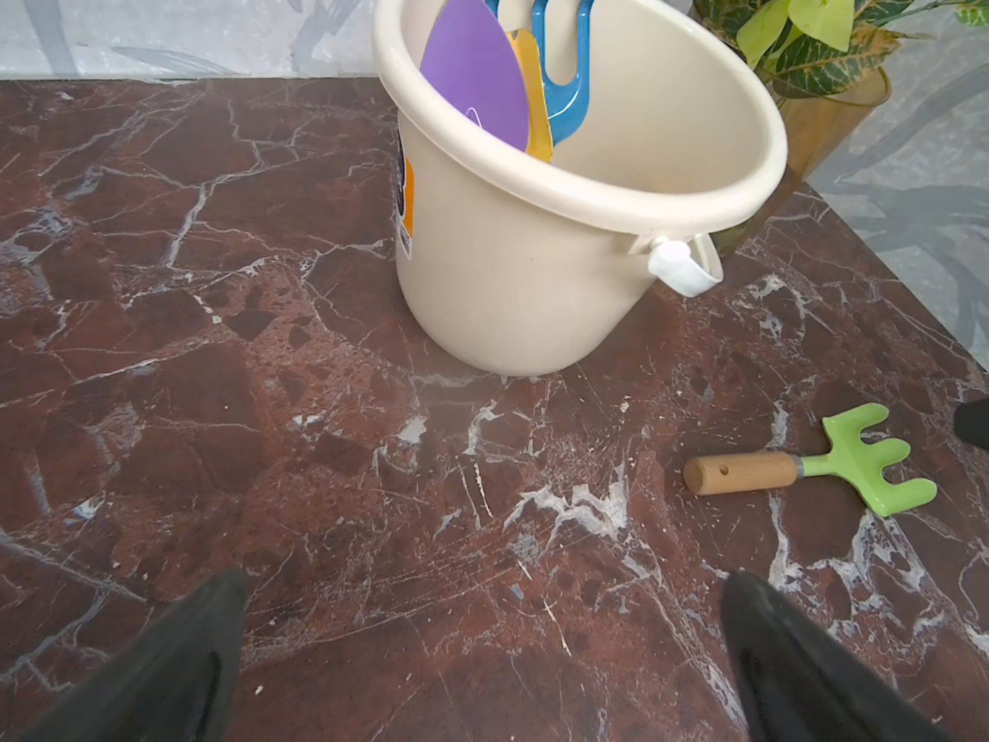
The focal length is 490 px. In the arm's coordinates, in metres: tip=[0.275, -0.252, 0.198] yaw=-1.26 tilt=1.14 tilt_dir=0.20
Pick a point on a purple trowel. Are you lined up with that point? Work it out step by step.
Purple trowel: pixel (470, 66)
Spot straight below the gripper: (387, 671)
Error right in the image ≈ 0.004 m
Error up in the image ≈ 0.275 m
Image right, in the arm's axes = (cos(yaw), sin(yaw)) = (cos(-1.26), sin(-1.26)) = (0.306, -0.952)
Image up, in the arm's axes = (-sin(yaw), cos(yaw)) = (0.952, 0.306)
Move = error right · image right + error up · image up = 0.004 · (0.306, -0.952) + 0.275 · (0.952, 0.306) = (0.263, 0.080) m
Goal = tip + move = (0.275, -0.252) + (0.263, 0.080) = (0.538, -0.172) m
Length of the move = √(0.263² + 0.080²) = 0.275 m
Lined up (within 0.02 m)? 0.275 ≥ 0.02, so no
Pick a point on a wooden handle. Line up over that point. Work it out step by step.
Wooden handle: pixel (725, 474)
Spot straight below the gripper: (387, 671)
Error right in the image ≈ 0.206 m
Error up in the image ≈ 0.102 m
Image right, in the arm's axes = (cos(yaw), sin(yaw)) = (cos(-1.26), sin(-1.26)) = (0.306, -0.952)
Image up, in the arm's axes = (-sin(yaw), cos(yaw)) = (0.952, 0.306)
Move = error right · image right + error up · image up = 0.206 · (0.306, -0.952) + 0.102 · (0.952, 0.306) = (0.160, -0.165) m
Goal = tip + move = (0.275, -0.252) + (0.160, -0.165) = (0.435, -0.417) m
Length of the move = √(0.160² + (-0.165)²) = 0.230 m
Lined up before the move (within 0.02 m)? 0.230 ≥ 0.02, so no
